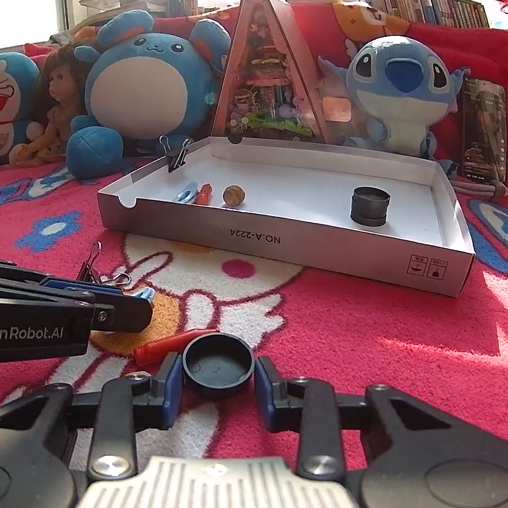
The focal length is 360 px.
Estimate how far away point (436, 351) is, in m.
0.172
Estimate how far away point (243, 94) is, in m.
0.470
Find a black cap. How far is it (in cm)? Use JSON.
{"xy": [217, 364], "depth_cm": 15.6}
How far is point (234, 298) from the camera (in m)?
0.222
